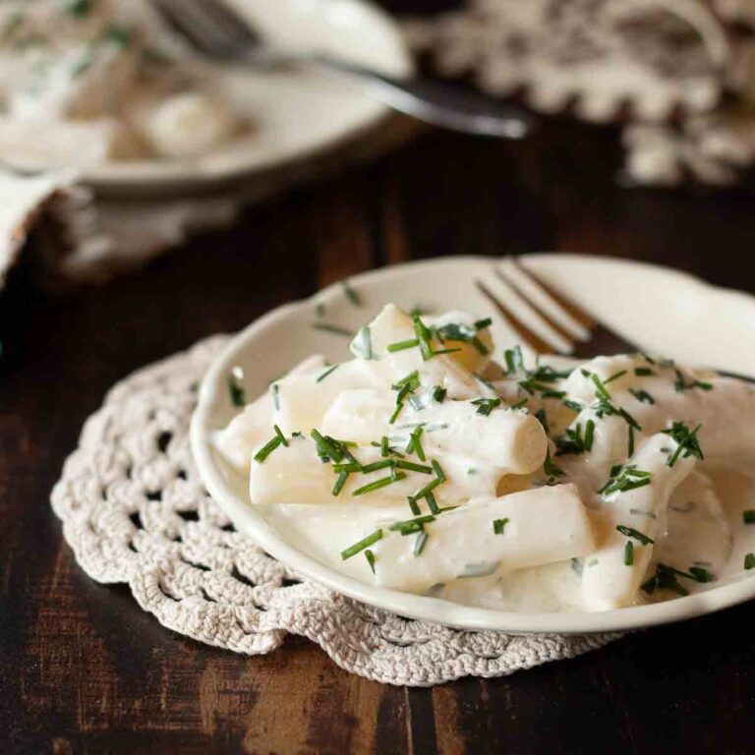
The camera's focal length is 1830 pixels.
The fork handle seen at 416,94 — how wide is it in reality (centimeters)? Answer in a sentence.
Answer:
The fork handle seen at 416,94 has a width of 1.5 cm.
Checking: how far is the silver fork seen at 558,323 from my camera right now (centimeters)? Answer in a sentence.
Answer:
The camera is separated from the silver fork seen at 558,323 by 58.2 cm.
Guess the length of the fork handle seen at 416,94. (in centimeters) Answer in a sentence.
Answer:
Lengthwise, the fork handle seen at 416,94 comes in at around 11.3 cm.
What's the range from the camera to the crocheted doily seen at 221,564 (centimeters)? Answer in a sentence.
Answer:
The camera sees the crocheted doily seen at 221,564 at a depth of 50.3 cm.
Guess how far the fork handle seen at 416,94 is from the lens. (in centimeters) Answer in a sentence.
Answer:
The image puts the fork handle seen at 416,94 at a depth of 71.3 cm.
